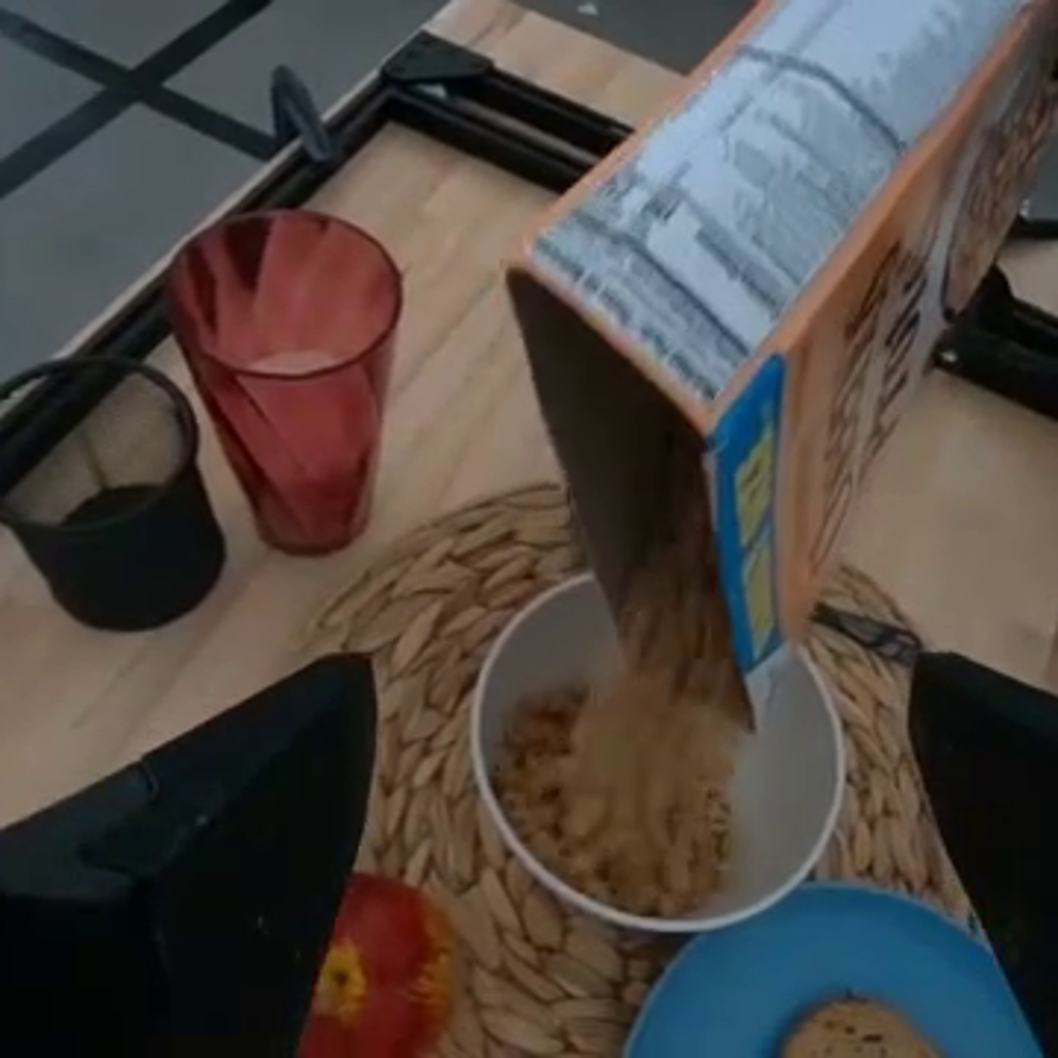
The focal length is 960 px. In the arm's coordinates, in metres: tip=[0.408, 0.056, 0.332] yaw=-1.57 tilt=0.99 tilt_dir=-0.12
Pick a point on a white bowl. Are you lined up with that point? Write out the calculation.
White bowl: pixel (648, 792)
Where the gripper would land if lowered vertically: below the picture
Offset right in the picture ≈ 0.062 m
Offset up in the picture ≈ 0.090 m
Picture right, in the arm's axes = (cos(yaw), sin(yaw)) = (cos(-1.57), sin(-1.57)) = (0.001, -1.000)
Picture up, in the arm's axes = (-sin(yaw), cos(yaw)) = (1.000, 0.001)
Move = offset right × picture right + offset up × picture up = 0.062 × (0.001, -1.000) + 0.090 × (1.000, 0.001) = (0.090, -0.062) m
Goal = tip + move = (0.408, 0.056) + (0.090, -0.062) = (0.498, -0.006) m
Distance to move = √(0.090² + (-0.062)²) = 0.109 m
Lined up (within 0.02 m)? 0.109 ≥ 0.02, so no
